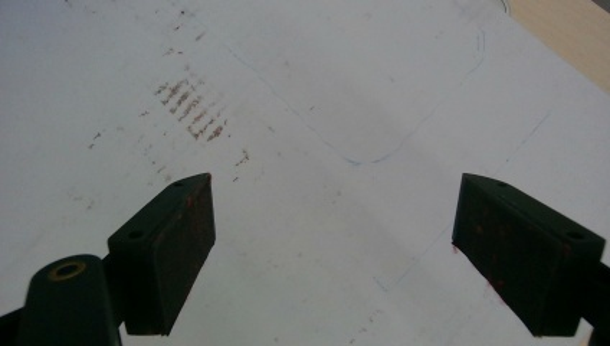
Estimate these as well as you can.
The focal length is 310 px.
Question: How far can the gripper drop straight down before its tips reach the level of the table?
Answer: 0.145 metres.

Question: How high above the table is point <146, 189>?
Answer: 0.000 metres.

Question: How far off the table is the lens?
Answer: 0.257 metres.

